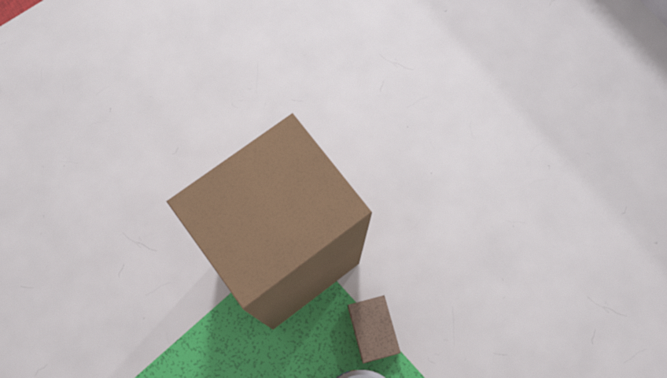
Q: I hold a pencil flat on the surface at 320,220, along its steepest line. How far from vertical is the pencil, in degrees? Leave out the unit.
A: 90
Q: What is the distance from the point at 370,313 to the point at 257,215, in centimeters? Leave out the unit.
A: 24.5
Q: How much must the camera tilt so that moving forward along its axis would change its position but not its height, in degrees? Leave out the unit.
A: 74
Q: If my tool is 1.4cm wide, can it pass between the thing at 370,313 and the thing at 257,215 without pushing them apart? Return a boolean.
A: true
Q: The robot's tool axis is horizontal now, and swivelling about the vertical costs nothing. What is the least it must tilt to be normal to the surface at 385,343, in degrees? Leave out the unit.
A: 90
